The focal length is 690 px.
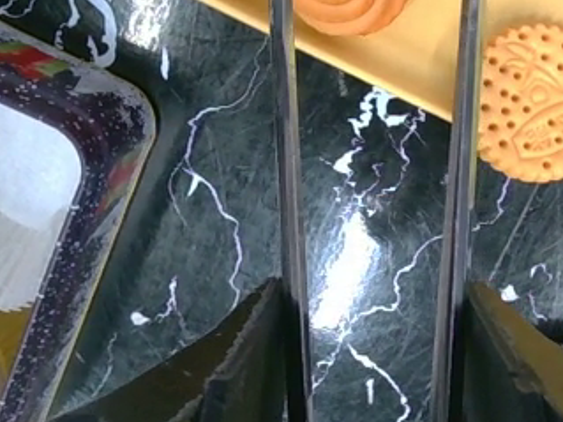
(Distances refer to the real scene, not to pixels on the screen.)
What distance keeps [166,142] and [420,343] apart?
0.382ft

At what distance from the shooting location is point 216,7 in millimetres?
224

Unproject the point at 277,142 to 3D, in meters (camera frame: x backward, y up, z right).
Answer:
(-0.233, 0.023, -0.001)

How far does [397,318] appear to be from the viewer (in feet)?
0.825

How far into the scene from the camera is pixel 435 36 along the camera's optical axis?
212 millimetres

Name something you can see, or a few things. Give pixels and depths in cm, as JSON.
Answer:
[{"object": "tin", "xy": [75, 75], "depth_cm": 21.8}]

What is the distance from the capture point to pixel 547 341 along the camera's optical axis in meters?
0.101

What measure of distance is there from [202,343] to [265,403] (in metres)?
0.014

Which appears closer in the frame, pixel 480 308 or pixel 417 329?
pixel 480 308

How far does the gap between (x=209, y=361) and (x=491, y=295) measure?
57 mm

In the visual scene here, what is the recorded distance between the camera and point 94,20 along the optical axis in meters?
0.231

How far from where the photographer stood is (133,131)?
0.217m

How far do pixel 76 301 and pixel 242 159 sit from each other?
70mm

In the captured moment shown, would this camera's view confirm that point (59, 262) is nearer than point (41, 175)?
Yes

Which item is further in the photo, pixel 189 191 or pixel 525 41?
pixel 189 191

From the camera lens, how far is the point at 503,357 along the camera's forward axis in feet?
0.310

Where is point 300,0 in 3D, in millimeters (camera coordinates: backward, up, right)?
(-201, 61, 6)

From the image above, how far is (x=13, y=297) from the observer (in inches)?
9.00
